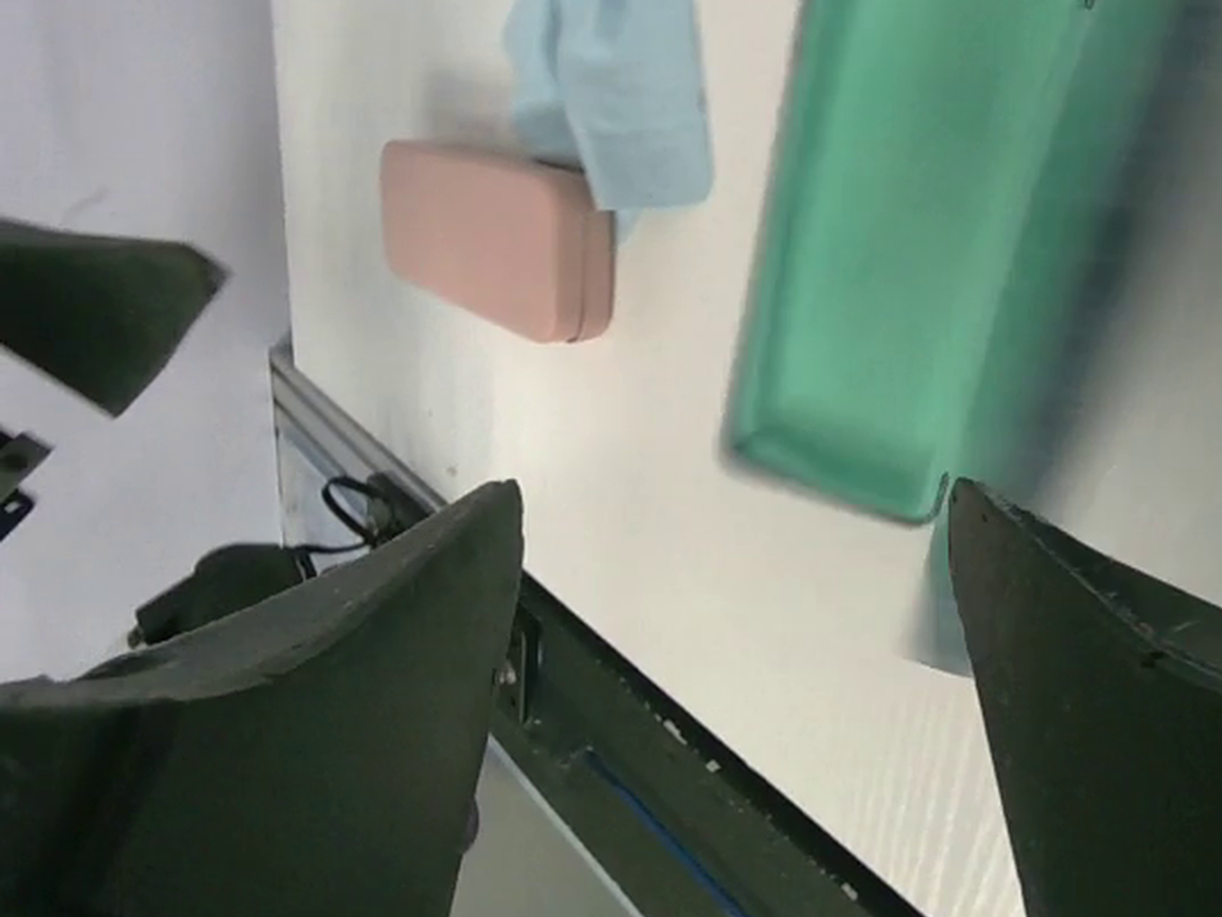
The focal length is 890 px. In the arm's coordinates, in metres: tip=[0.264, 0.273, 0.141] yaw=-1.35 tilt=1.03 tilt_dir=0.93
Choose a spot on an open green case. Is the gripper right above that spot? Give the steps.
Open green case: pixel (933, 167)
Going straight down, the gripper lands at: (1076, 390)
Gap right in the picture ≈ -0.045 m
Gap up in the picture ≈ 0.058 m
Picture right, in the arm's axes = (cos(yaw), sin(yaw)) = (cos(-1.35), sin(-1.35)) = (0.219, -0.976)
Picture up, in the arm's axes = (-sin(yaw), cos(yaw)) = (0.976, 0.219)
Move = gap right × picture right + gap up × picture up = -0.045 × (0.219, -0.976) + 0.058 × (0.976, 0.219) = (0.047, 0.057) m
Target = tip + move = (0.264, 0.273) + (0.047, 0.057) = (0.311, 0.330) m
Distance to move = √(0.047² + 0.057²) = 0.074 m
Lined up (within 0.02 m)? 0.074 ≥ 0.02, so no
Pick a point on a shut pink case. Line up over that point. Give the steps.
Shut pink case: pixel (498, 240)
Going straight down, the gripper lands at: (1076, 390)
Gap right in the picture ≈ -0.242 m
Gap up in the picture ≈ 0.036 m
Picture right, in the arm's axes = (cos(yaw), sin(yaw)) = (cos(-1.35), sin(-1.35)) = (0.219, -0.976)
Picture up, in the arm's axes = (-sin(yaw), cos(yaw)) = (0.976, 0.219)
Move = gap right × picture right + gap up × picture up = -0.242 × (0.219, -0.976) + 0.036 × (0.976, 0.219) = (-0.018, 0.244) m
Target = tip + move = (0.264, 0.273) + (-0.018, 0.244) = (0.246, 0.517) m
Distance to move = √((-0.018)² + 0.244²) = 0.245 m
Lined up already (within 0.02 m)? 0.245 ≥ 0.02, so no
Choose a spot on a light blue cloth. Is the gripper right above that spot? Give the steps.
Light blue cloth: pixel (612, 53)
Going straight down, the gripper lands at: (1076, 390)
Gap right in the picture ≈ -0.184 m
Gap up in the picture ≈ 0.106 m
Picture right, in the arm's axes = (cos(yaw), sin(yaw)) = (cos(-1.35), sin(-1.35)) = (0.219, -0.976)
Picture up, in the arm's axes = (-sin(yaw), cos(yaw)) = (0.976, 0.219)
Move = gap right × picture right + gap up × picture up = -0.184 × (0.219, -0.976) + 0.106 × (0.976, 0.219) = (0.063, 0.203) m
Target = tip + move = (0.264, 0.273) + (0.063, 0.203) = (0.327, 0.476) m
Distance to move = √(0.063² + 0.203²) = 0.213 m
Lined up (within 0.02 m)? 0.213 ≥ 0.02, so no
